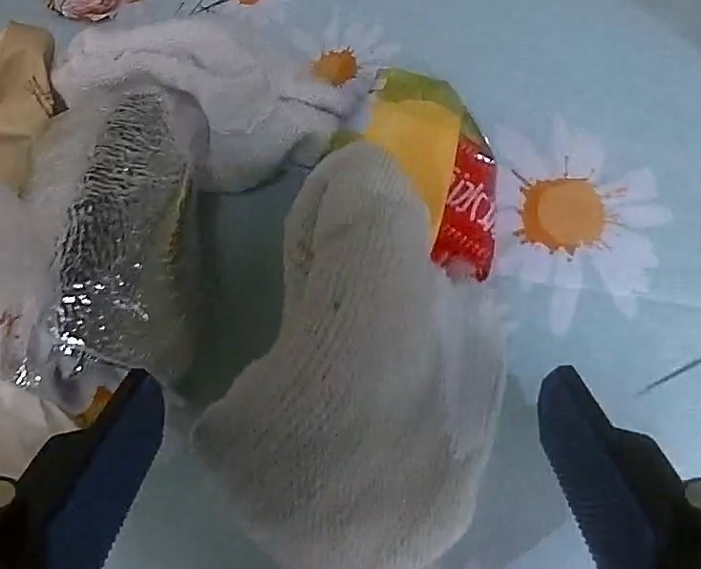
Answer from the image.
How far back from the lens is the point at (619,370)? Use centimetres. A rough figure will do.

It's 15 centimetres away.

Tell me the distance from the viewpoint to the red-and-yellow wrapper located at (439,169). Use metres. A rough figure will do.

Looks like 0.16 metres.

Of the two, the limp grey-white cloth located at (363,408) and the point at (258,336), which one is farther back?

It's the point at (258,336).

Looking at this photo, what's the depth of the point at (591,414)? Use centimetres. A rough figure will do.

It's about 9 centimetres away.

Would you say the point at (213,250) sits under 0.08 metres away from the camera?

no

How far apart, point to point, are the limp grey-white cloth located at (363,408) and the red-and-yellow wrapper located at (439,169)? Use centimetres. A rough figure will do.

About 8 centimetres.

